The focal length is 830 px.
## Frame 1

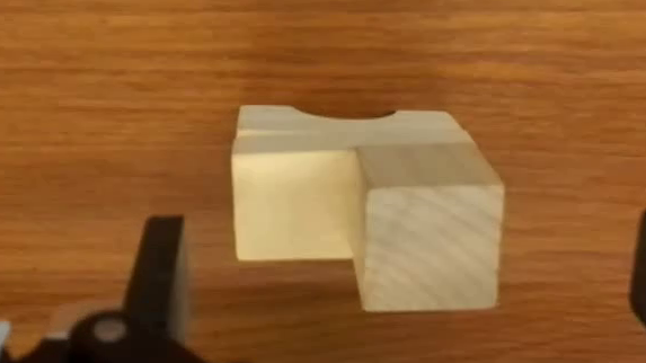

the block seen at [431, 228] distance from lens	7.4 inches
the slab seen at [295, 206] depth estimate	8.3 inches
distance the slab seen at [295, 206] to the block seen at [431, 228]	1.5 inches
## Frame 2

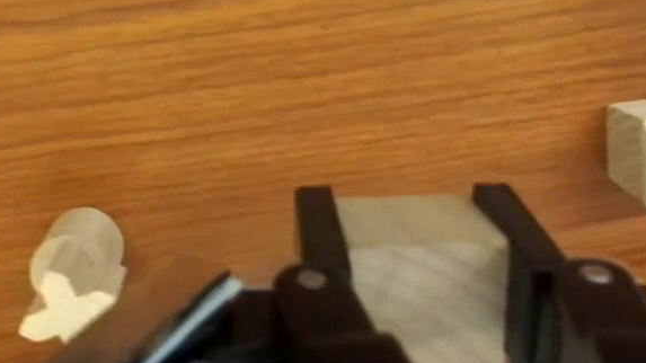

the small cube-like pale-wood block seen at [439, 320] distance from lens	5.9 inches
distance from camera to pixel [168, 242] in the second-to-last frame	5.5 inches
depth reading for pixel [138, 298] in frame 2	4.7 inches
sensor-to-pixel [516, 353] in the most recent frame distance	5.8 inches
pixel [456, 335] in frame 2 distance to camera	6.0 inches
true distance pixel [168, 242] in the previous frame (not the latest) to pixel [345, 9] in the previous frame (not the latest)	4.8 inches
